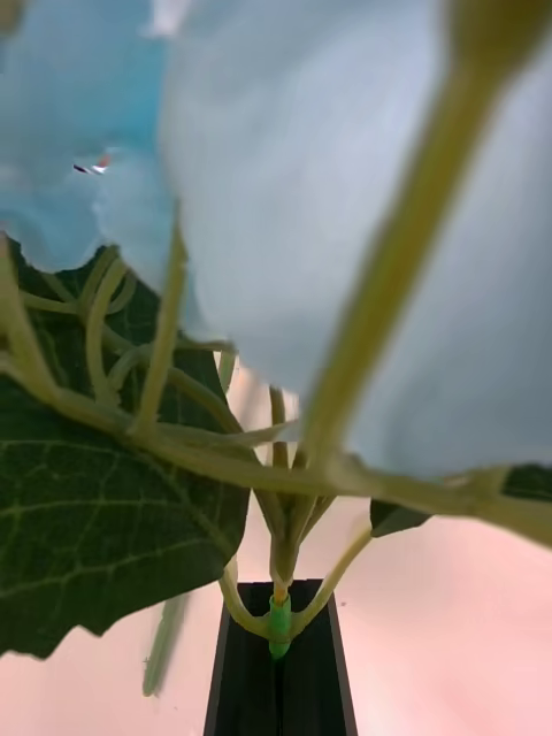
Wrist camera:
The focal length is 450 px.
Q: Please estimate how far the surface at (245, 378) lies from the surface at (20, 703).
A: Around 19.3 centimetres.
Q: What is the depth value of the surface at (20, 703)?
A: Depth: 21.5 centimetres.
Q: Work out how far the surface at (245, 378) is from the camera's viewpoint.
A: It's about 18.9 centimetres away.
Q: How far away does the surface at (76, 702) sit from the point where this was shot?
A: Roughly 20.5 centimetres from the viewpoint.
